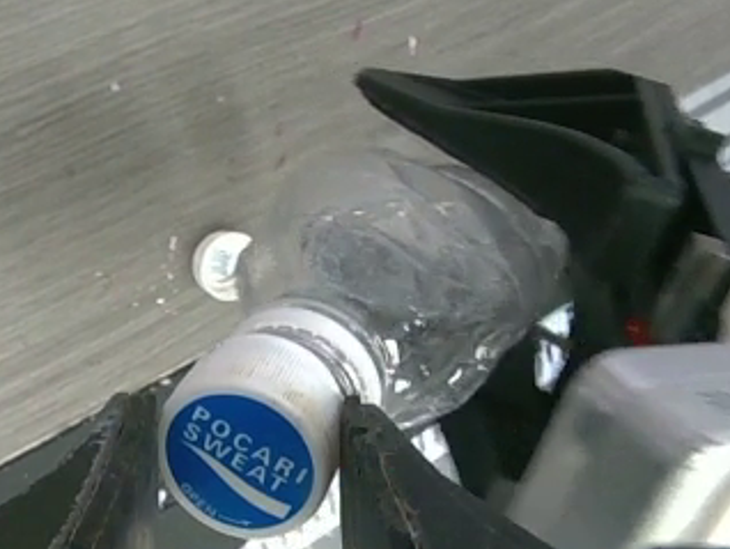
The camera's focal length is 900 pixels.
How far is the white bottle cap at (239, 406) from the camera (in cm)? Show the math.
Real span: about 2.6 cm
Edges: (185, 377), (337, 459)
Apparent span = sqrt((337 - 185)^2 + (459 - 377)^2) = 173 px
Distance from the camera = focal length * real span / apparent span = 900 * 2.6 / 173 = 13.5 cm
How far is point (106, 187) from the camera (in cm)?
37.6
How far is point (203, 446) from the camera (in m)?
0.115
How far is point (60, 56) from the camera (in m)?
0.353
